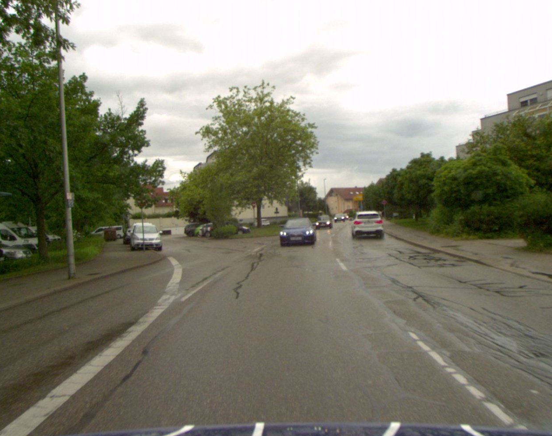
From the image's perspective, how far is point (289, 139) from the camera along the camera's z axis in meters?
46.2

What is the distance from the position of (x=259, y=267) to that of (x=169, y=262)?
4.58m

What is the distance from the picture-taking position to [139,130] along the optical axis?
56.1ft

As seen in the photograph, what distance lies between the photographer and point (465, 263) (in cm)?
1236

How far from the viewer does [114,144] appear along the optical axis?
15.2 meters

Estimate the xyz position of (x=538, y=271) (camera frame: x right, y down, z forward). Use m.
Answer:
(6.48, 1.34, 10.26)

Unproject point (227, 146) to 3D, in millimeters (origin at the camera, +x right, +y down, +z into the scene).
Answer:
(-5975, -8410, 47199)

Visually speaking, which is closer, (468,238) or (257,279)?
(257,279)

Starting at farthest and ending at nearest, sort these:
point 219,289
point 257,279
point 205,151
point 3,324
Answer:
point 205,151, point 257,279, point 219,289, point 3,324

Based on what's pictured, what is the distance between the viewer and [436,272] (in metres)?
10.8

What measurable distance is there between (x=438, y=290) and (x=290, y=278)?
3.76 meters

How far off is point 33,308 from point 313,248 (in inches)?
548

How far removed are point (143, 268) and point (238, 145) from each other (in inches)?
1461

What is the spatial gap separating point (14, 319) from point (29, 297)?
5.84ft

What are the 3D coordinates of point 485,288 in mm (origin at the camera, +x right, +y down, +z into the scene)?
(4400, 1500, 8696)

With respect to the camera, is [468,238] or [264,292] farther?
[468,238]

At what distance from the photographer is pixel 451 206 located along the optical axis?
21581mm

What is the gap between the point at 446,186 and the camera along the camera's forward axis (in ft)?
69.2

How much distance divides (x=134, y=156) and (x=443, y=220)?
16.9 meters

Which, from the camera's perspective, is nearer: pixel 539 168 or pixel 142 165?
pixel 142 165

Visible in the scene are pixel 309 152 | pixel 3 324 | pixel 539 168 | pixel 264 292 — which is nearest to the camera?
pixel 3 324

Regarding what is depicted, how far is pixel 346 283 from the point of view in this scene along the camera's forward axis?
970cm

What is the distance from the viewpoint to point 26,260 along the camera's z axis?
15.8 meters
